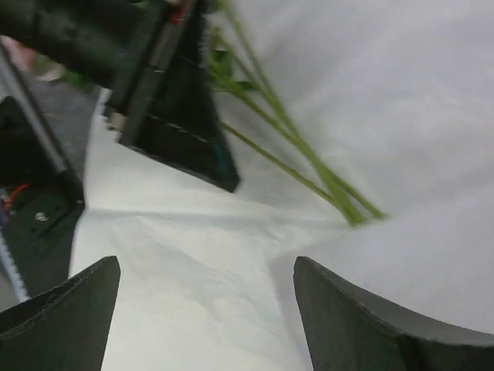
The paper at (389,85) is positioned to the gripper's right.
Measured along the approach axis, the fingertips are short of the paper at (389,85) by 8.0 inches.
